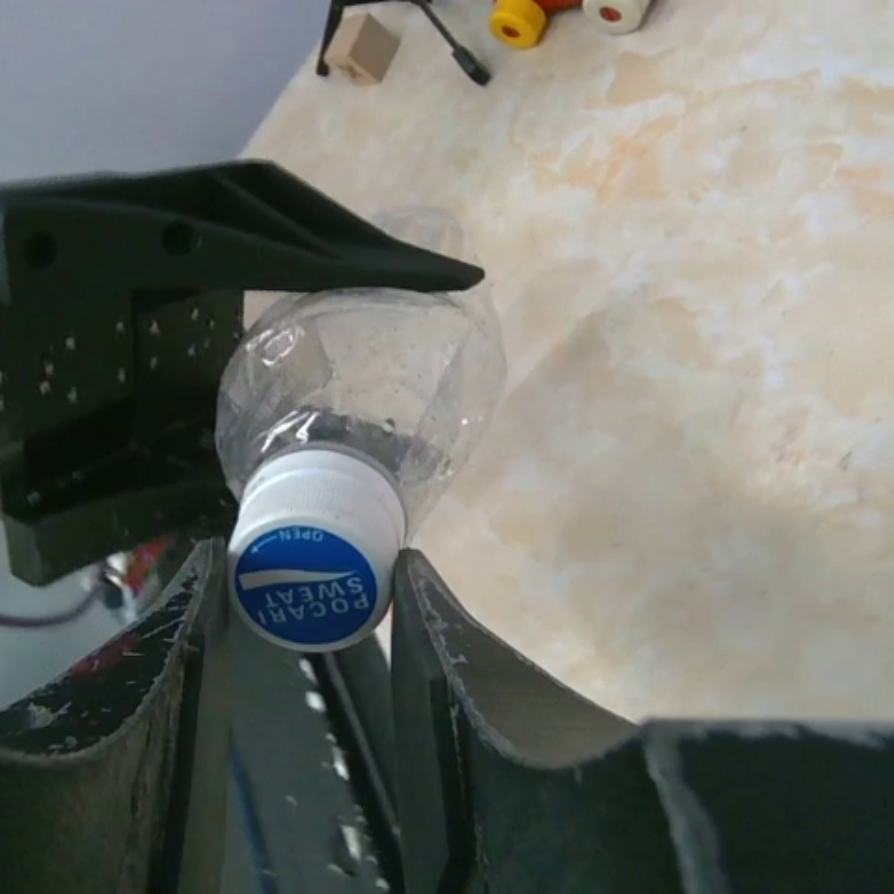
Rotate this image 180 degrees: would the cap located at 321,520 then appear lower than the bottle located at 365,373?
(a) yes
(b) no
b
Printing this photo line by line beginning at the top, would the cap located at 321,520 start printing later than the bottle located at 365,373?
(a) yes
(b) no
a
